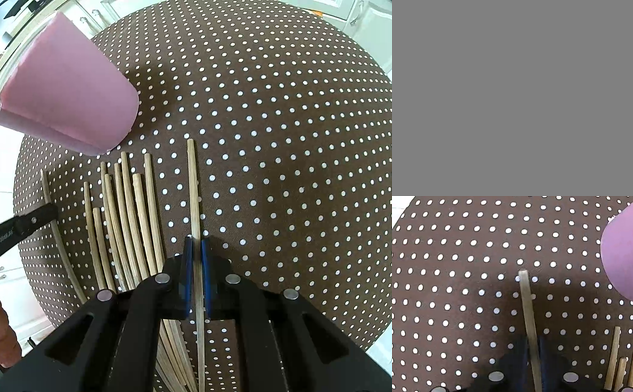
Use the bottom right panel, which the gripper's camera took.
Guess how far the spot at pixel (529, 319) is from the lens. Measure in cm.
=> The spot at pixel (529, 319) sits about 12.6 centimeters away.
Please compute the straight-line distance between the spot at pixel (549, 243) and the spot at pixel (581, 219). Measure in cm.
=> They're about 3.7 centimeters apart.
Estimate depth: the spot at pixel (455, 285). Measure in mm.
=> I'd say 131 millimeters.
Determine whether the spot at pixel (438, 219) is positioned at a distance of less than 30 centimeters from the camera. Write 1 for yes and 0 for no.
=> 1
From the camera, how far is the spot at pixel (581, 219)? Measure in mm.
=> Looks like 138 millimeters.
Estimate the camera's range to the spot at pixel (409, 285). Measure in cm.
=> Roughly 13.0 centimeters.
